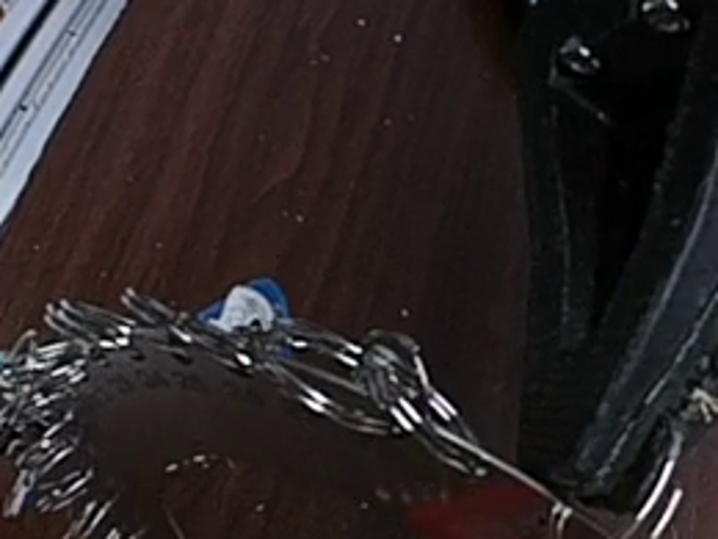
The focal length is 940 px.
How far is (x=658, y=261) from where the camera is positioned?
0.104m

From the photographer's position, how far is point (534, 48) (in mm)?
147

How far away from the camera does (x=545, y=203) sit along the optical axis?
134 millimetres

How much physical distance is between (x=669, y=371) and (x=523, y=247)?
0.362 meters

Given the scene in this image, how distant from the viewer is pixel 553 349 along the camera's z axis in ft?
0.390

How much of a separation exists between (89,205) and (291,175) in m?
0.093

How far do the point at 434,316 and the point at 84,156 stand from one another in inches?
6.60

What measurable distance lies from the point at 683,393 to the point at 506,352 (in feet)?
1.083

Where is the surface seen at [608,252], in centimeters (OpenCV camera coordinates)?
(3.5, -0.2, 12.8)

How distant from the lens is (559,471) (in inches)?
4.21

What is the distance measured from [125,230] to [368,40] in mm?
168

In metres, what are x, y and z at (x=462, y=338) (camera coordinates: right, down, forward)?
(0.046, 0.031, 0.420)

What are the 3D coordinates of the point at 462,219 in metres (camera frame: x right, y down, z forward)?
(0.049, -0.024, 0.443)

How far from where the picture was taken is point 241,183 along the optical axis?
1.234 feet

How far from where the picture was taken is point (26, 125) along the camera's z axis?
329 millimetres

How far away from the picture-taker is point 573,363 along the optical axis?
0.372 feet

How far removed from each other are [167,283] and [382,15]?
0.189 meters

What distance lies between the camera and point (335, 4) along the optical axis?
437mm
